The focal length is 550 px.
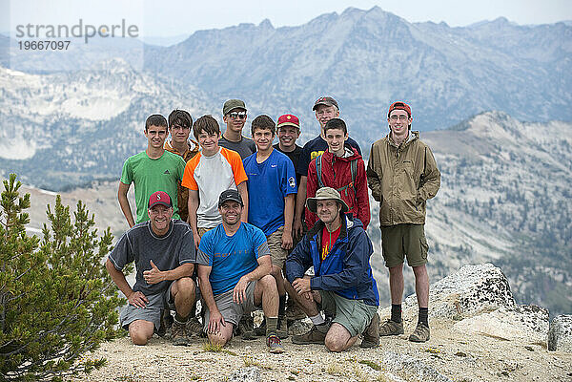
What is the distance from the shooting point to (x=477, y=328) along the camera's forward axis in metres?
12.3

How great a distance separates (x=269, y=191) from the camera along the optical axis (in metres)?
9.34

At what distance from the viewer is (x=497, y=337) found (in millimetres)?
11852

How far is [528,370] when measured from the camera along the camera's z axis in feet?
30.8

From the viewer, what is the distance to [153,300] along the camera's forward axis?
901cm

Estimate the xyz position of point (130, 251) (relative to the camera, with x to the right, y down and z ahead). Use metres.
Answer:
(-2.47, 0.96, 8.75)

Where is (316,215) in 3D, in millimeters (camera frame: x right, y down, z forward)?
(505, 396, 8992)

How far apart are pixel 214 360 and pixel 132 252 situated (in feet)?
7.29

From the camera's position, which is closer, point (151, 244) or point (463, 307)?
point (151, 244)

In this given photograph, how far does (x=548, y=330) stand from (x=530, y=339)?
0.72 meters

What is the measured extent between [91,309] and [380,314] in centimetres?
945

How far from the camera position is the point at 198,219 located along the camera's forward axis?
9.30 meters

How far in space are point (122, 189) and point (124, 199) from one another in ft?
0.61

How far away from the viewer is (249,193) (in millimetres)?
9477

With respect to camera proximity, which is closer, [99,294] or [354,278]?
[99,294]

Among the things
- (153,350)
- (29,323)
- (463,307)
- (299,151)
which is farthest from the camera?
(463,307)

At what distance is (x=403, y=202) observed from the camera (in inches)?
374

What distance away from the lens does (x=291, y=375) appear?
746 centimetres

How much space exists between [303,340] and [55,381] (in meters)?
4.21

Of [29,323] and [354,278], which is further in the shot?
[354,278]

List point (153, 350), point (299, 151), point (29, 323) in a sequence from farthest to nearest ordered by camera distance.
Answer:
point (299, 151) > point (153, 350) > point (29, 323)

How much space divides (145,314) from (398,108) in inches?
218

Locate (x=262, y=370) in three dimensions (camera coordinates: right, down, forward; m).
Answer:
(-0.32, 2.44, 7.54)
